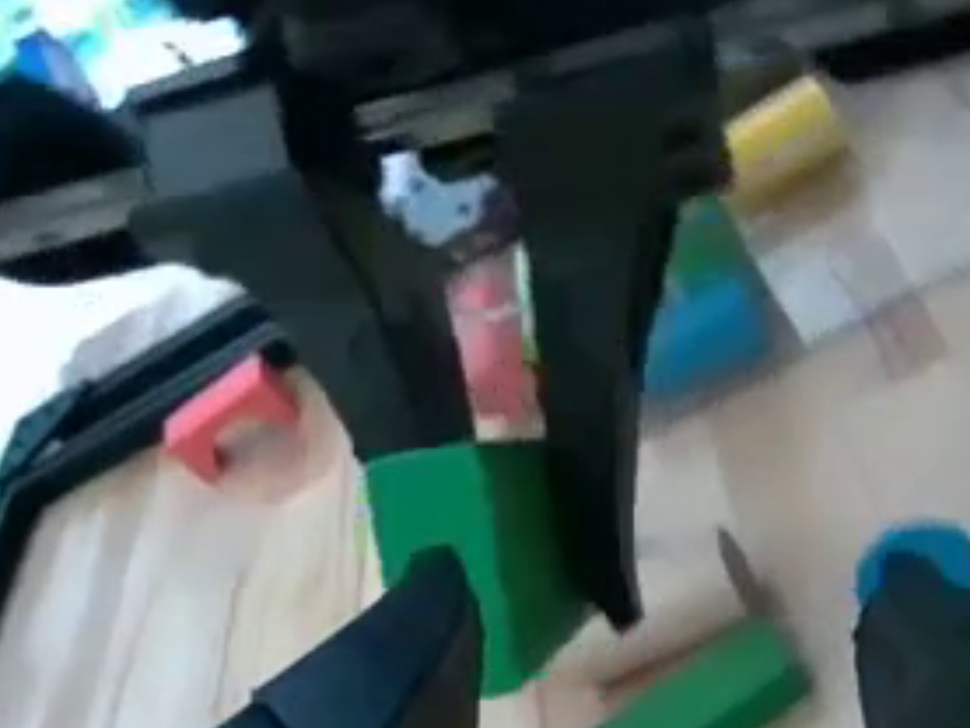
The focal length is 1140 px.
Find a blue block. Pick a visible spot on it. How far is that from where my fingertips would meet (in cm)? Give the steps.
Where the fingertips would meet: pixel (665, 615), depth: about 11.0 cm
Blue block: pixel (709, 334), depth: about 40.8 cm
Ahead = object depth - fingertip depth = 40.8 - 11.0 = 29.8 cm
Right of the fingertips: about 4.3 cm
Down from the fingertips: about -4.9 cm
Straight-line distance = sqrt(ahead^2 + right^2 + down^2) = sqrt(29.8^2 + 4.3^2 + (-4.9)^2) = 30.5 cm
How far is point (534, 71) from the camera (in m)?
0.17
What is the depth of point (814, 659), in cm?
32.6
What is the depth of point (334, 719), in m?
0.07
